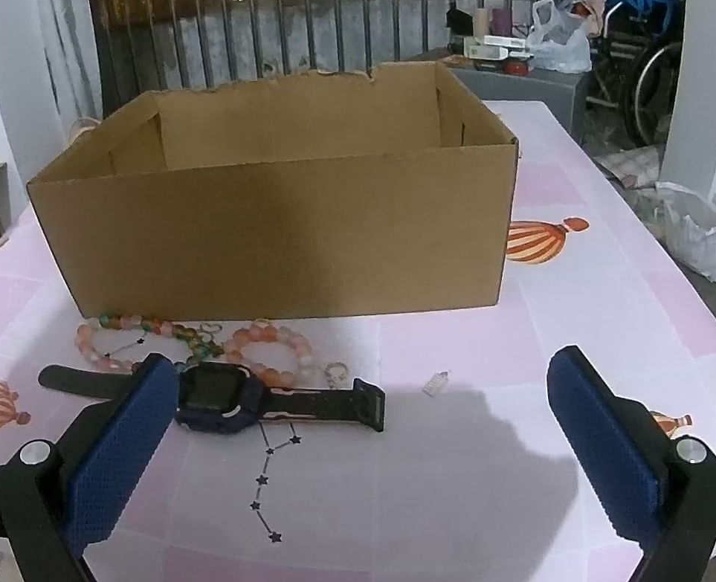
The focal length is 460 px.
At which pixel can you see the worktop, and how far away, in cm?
[439, 490], 20.0 cm

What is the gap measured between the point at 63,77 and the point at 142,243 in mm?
1381

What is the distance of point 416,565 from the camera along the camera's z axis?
0.173 m

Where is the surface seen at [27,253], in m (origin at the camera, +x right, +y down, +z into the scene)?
(-0.344, -0.027, 0.385)

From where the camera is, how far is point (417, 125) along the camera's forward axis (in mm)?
428

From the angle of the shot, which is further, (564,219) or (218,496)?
(564,219)

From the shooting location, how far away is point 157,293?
0.284 meters

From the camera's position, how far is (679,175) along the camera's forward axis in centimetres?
117.4

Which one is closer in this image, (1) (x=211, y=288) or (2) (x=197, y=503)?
(2) (x=197, y=503)

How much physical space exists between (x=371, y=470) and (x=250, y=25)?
2468 millimetres

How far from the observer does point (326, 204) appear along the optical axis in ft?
0.789

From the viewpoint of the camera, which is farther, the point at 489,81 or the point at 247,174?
the point at 489,81

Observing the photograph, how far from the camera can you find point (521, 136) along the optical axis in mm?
524

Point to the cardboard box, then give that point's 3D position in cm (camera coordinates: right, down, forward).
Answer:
[283,238], at (-4.2, -2.9, 25.4)

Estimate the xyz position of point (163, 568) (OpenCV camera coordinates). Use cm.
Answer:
(-8.9, 13.3, 17.1)

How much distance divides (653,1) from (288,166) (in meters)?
1.690

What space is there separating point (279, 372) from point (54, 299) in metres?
0.223

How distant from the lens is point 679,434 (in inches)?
7.74

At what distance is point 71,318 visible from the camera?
30.6cm

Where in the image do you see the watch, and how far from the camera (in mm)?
[220,398], 230 mm
